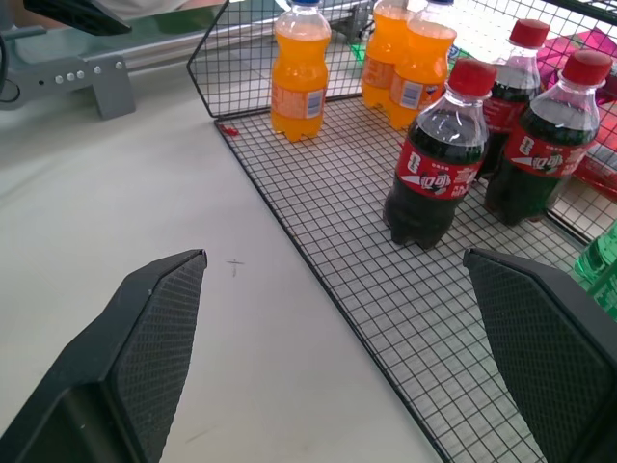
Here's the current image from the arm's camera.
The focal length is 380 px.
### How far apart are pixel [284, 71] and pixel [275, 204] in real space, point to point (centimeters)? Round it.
14 cm

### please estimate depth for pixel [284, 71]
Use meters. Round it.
0.40 m

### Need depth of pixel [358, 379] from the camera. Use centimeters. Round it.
26 cm

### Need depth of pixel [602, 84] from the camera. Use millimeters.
293 mm

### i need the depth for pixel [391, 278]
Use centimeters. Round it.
32 cm

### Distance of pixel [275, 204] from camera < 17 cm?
Nope

